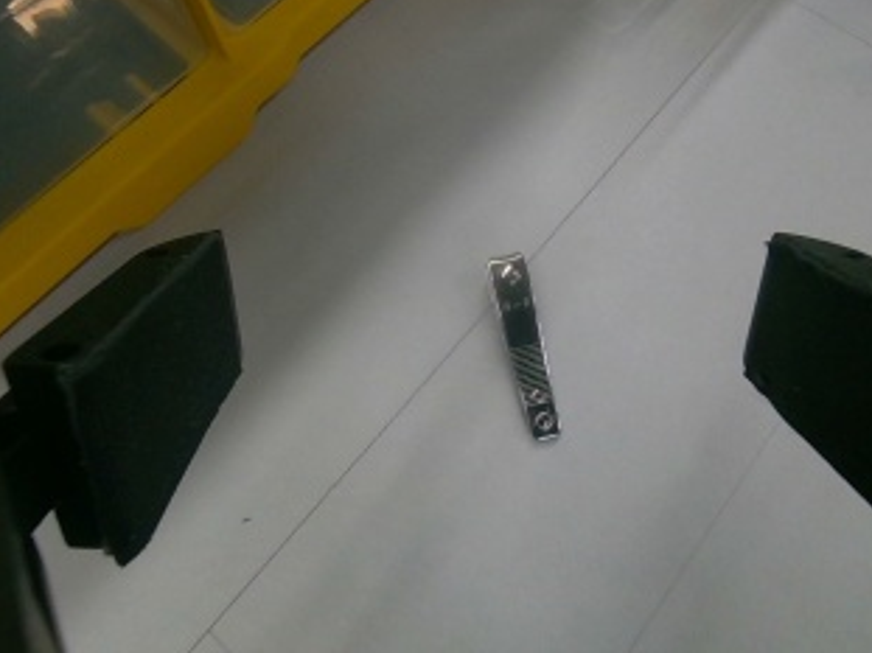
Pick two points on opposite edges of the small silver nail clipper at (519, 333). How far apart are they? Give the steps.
Actual size ~ 5.7 cm
Edges: (504, 255), (541, 439)
Size in pixels = sqrt((541 - 504)**2 + (439 - 255)**2) = 188 px
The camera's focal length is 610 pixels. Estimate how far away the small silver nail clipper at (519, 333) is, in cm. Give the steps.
Depth = focal length * actual size / size in pixels = 610 * 5.7 / 188 = 18.5 cm
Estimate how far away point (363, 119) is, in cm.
22.2
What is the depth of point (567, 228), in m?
0.208
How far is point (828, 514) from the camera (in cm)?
17.8
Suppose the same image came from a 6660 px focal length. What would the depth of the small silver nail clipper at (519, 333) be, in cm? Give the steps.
Depth = focal length * actual size / size in pixels = 6660 * 5.7 / 188 = 201.9 cm
